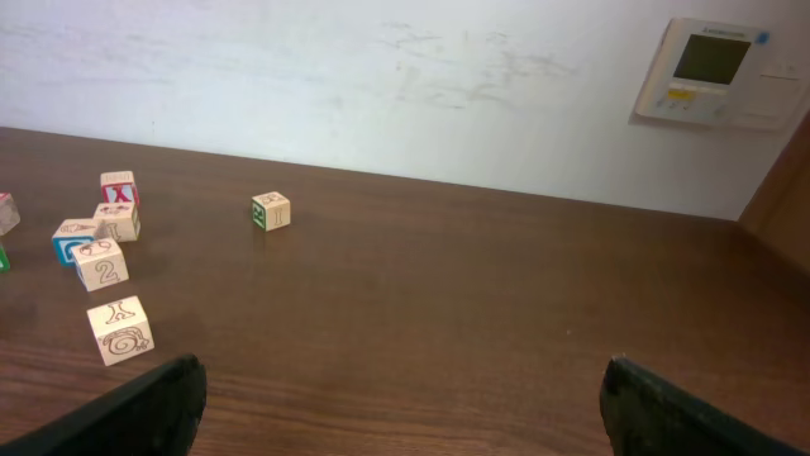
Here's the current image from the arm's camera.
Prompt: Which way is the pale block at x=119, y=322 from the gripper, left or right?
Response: I'm going with left.

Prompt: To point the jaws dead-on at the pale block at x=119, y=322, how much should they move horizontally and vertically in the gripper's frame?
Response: It's 19.1 cm left and 10.1 cm down.

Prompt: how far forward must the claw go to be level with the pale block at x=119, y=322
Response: I'd say 14.9 cm.

